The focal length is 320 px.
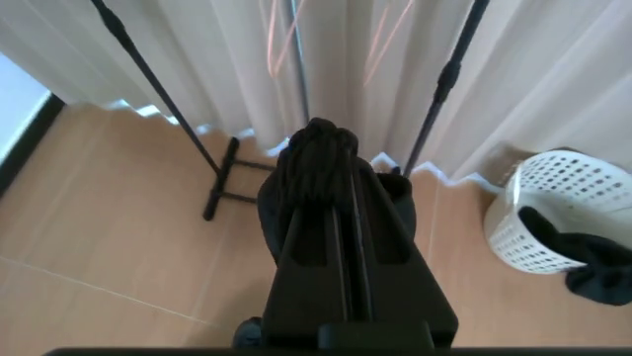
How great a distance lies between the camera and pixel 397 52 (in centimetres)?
89.7

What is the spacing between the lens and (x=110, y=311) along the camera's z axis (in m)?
1.275

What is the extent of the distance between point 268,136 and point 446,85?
927mm

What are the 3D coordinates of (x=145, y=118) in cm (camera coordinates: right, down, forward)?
(-88.6, -31.4, 168.9)

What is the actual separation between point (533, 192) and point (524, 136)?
14.47 inches

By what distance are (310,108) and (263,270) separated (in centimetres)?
67.5

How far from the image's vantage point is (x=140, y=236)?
140.3cm

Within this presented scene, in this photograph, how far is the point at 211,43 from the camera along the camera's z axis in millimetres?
1023

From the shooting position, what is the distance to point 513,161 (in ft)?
3.853

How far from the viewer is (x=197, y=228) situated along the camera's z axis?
140.1 centimetres

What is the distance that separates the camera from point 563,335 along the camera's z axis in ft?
3.715

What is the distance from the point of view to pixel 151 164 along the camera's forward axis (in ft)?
5.123

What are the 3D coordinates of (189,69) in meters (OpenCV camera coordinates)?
(-0.481, -0.417, 1.239)

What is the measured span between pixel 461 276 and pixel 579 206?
0.510m

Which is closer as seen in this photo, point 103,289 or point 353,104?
point 353,104

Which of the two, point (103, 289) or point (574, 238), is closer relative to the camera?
point (574, 238)

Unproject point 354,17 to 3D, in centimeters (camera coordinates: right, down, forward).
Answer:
(10.1, -40.3, 80.6)

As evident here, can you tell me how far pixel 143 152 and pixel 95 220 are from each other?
1.238ft

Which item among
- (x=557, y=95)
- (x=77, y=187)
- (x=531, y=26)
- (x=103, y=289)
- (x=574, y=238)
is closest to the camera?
(x=531, y=26)

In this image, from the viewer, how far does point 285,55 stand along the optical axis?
926 millimetres

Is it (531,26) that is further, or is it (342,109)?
(342,109)

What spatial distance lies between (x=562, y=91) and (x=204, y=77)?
43.86 inches

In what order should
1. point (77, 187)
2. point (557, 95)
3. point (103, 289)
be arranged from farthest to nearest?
1. point (77, 187)
2. point (103, 289)
3. point (557, 95)
